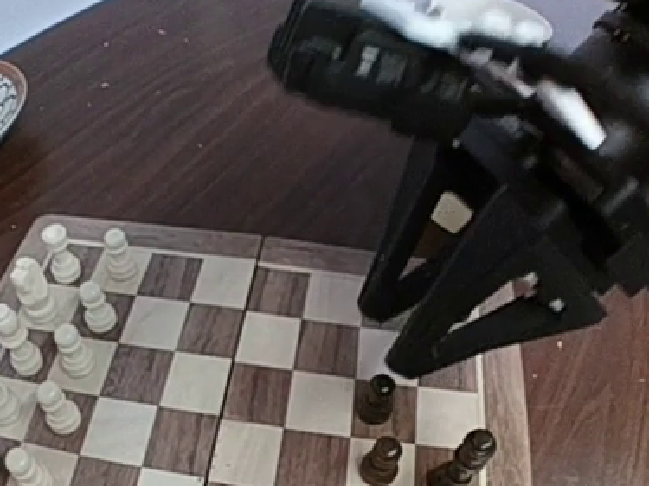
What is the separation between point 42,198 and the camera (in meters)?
0.377

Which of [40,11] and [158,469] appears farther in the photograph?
[40,11]

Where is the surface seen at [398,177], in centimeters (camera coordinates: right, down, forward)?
(5.3, -4.7, 41.6)

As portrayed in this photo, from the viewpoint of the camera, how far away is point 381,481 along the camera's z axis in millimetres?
228

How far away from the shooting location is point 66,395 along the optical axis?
0.248 m

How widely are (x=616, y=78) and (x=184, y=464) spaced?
0.729ft

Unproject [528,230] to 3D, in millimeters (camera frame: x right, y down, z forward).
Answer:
(59, -4, 162)

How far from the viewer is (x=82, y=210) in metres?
0.371

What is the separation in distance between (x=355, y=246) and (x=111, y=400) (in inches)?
7.01

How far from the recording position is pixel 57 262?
0.288 meters

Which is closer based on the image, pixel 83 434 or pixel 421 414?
pixel 83 434

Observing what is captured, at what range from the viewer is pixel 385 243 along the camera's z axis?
0.222 metres

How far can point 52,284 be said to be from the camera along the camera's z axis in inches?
11.57

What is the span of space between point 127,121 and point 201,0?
258 mm

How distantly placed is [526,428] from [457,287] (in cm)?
11.6

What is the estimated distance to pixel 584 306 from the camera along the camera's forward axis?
0.606 ft

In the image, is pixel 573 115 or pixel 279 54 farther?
pixel 573 115

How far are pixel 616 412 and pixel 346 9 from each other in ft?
0.878

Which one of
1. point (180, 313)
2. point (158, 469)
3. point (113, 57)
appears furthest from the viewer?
point (113, 57)

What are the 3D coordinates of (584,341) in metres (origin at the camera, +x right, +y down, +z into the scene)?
(0.156, 0.057, 0.322)

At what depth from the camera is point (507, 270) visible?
171 millimetres

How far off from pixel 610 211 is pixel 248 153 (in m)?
0.312

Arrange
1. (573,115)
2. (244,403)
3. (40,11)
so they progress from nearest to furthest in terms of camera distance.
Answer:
(573,115)
(244,403)
(40,11)
